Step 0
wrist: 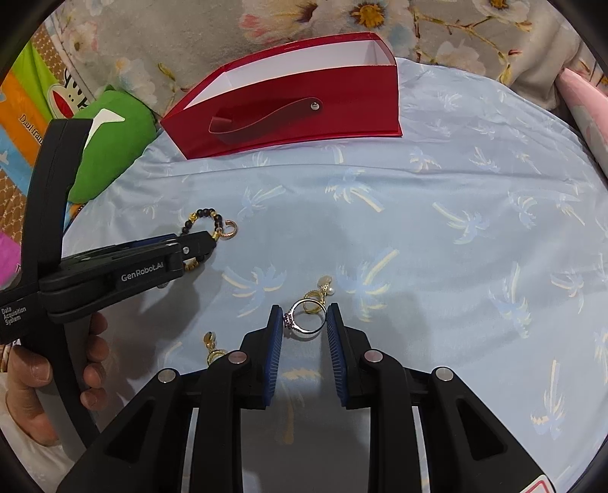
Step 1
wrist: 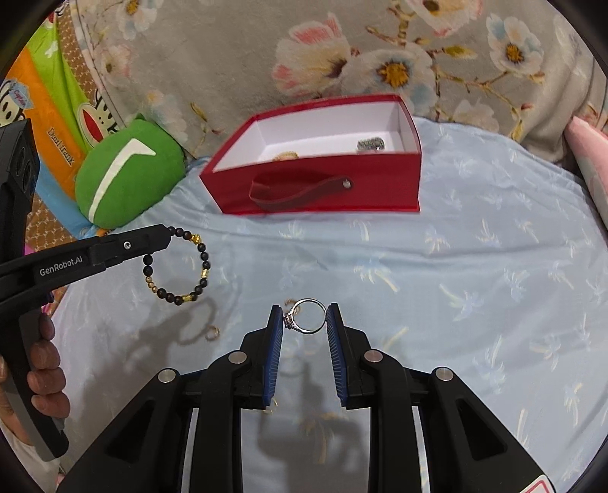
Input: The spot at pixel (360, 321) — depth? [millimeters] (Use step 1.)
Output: 213 mm
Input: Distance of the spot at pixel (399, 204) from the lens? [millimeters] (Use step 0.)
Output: 183 mm
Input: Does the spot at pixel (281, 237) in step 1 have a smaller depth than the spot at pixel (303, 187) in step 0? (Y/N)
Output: N
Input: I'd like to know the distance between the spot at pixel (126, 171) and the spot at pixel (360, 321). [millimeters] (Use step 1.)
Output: 662 mm
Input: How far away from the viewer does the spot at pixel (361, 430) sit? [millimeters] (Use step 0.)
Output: 96 mm
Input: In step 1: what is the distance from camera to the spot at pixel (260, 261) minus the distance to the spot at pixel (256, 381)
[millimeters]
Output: 226 mm
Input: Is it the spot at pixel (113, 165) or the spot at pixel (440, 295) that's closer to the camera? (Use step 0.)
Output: the spot at pixel (440, 295)
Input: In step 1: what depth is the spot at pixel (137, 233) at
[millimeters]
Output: 133 mm
